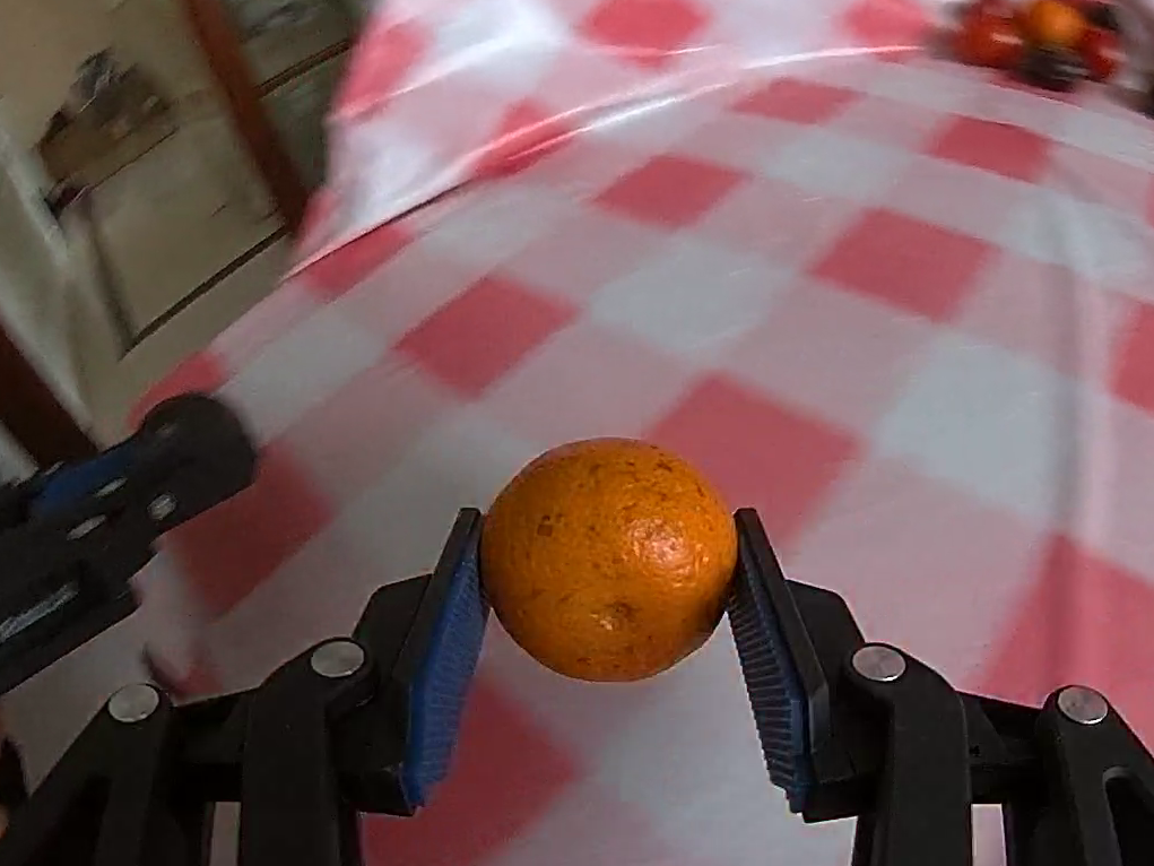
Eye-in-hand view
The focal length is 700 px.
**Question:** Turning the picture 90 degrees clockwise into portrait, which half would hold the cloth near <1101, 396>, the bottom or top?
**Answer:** bottom

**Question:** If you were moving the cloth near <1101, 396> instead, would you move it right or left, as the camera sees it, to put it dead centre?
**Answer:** left

